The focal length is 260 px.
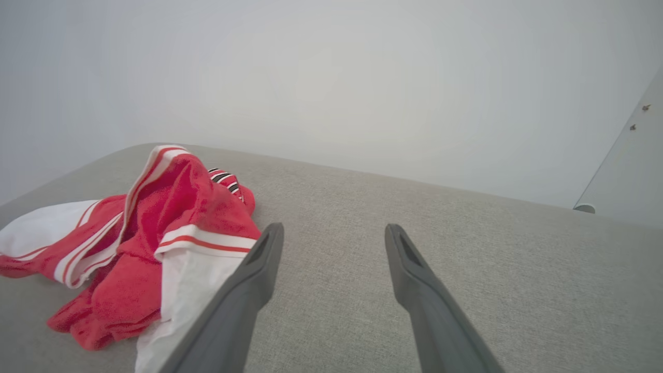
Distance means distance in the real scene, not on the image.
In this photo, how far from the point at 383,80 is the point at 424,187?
0.812 feet

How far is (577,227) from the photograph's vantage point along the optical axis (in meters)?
0.32

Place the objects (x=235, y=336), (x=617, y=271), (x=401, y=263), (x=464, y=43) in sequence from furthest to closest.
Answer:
(x=464, y=43), (x=617, y=271), (x=401, y=263), (x=235, y=336)

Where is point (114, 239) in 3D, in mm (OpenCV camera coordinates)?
(-194, 29, 223)

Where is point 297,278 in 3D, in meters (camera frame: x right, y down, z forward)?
(-0.033, 0.070, 0.245)

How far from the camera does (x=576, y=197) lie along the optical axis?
49.8 centimetres

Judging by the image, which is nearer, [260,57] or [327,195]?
[327,195]

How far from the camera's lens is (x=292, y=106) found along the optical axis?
60.0 cm

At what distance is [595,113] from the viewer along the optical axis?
416mm

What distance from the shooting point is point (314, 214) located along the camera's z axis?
0.32m

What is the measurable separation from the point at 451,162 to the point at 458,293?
388mm

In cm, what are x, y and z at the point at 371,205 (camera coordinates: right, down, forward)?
(5.4, -0.1, 34.2)

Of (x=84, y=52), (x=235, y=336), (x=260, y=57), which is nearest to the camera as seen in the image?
(x=235, y=336)

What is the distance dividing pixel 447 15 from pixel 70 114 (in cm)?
108.0

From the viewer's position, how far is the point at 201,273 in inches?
7.04

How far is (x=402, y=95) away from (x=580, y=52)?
28.4 centimetres

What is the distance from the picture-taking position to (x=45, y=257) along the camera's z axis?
208 millimetres

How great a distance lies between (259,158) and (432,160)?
36.6 cm

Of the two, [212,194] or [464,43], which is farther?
[464,43]

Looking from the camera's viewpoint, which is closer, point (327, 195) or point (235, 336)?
point (235, 336)

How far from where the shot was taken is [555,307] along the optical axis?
8.61 inches

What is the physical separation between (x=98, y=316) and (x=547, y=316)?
35.0cm

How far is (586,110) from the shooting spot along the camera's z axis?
0.42 meters
